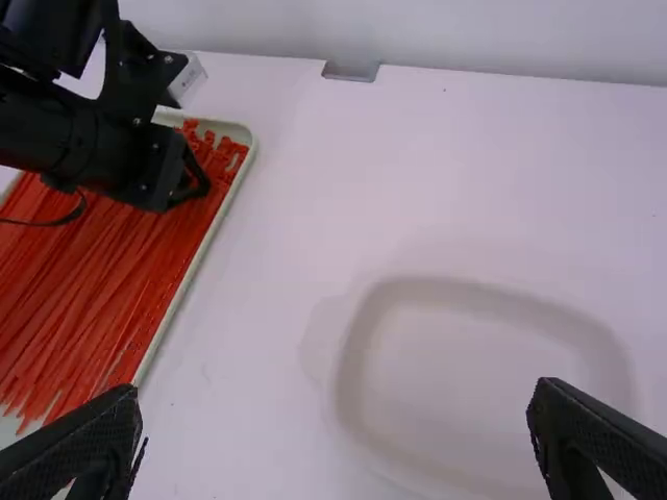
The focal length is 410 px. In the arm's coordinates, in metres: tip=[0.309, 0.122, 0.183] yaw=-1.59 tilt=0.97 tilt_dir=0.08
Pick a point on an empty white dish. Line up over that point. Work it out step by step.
Empty white dish: at (490, 302)
Where the gripper would land: (382, 452)
Gap right in the picture ≈ 0.086 m
Gap up in the picture ≈ 0.101 m
Picture right, in the arm's axes = (cos(yaw), sin(yaw)) = (cos(-1.59), sin(-1.59)) = (-0.019, -1.000)
Picture up, in the arm's axes = (-sin(yaw), cos(yaw)) = (1.000, -0.019)
Move = gap right × picture right + gap up × picture up = 0.086 × (-0.019, -1.000) + 0.101 × (1.000, -0.019) = (0.099, -0.088) m
New position = tip + move = (0.309, 0.122) + (0.099, -0.088) = (0.408, 0.034) m
Length of the move = √(0.099² + (-0.088)²) = 0.132 m
Lined up before the move (within 0.02 m)? 0.132 ≥ 0.02, so no
